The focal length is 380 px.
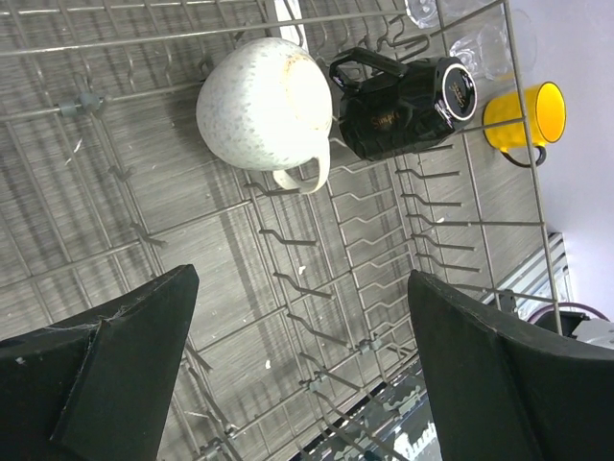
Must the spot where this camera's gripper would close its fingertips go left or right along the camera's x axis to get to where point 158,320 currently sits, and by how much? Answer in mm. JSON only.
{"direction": "left", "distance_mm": 42}

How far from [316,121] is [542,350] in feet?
0.747

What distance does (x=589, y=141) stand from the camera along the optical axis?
0.647m

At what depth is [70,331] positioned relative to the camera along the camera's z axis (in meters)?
0.080

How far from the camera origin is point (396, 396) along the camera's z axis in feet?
1.649

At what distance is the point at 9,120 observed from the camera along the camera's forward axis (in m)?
0.251

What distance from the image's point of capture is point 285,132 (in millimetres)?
258

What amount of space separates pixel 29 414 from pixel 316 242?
357mm

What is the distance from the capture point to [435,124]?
31.2cm

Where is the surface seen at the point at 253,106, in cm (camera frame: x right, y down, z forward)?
(-3.5, -8.3, 24.7)

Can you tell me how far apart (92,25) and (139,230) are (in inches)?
6.69

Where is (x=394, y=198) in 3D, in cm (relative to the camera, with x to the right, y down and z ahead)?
(11.3, -4.3, 48.8)

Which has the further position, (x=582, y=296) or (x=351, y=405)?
(x=582, y=296)

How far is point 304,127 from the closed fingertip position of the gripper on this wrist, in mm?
146

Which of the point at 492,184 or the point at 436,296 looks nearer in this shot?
the point at 436,296

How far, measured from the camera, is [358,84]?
0.363 meters

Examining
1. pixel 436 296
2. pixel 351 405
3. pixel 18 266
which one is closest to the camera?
pixel 436 296

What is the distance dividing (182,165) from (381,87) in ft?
0.637

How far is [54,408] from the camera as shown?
0.065 m

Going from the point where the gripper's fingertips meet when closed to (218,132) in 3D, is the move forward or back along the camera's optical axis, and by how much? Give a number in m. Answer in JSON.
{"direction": "forward", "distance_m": 0.122}

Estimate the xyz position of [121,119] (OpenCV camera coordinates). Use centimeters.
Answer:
(-15.8, -9.5, 31.5)

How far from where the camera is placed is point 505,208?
2.078 feet

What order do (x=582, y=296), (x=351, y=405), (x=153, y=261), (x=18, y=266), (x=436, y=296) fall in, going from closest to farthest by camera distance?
1. (x=436, y=296)
2. (x=18, y=266)
3. (x=153, y=261)
4. (x=351, y=405)
5. (x=582, y=296)

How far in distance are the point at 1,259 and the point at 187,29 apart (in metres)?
0.247

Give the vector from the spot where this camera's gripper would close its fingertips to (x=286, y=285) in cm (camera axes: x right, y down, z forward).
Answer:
(-2.1, 4.1, 25.7)

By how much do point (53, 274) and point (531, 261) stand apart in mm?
732

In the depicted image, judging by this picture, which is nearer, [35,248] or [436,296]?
[436,296]
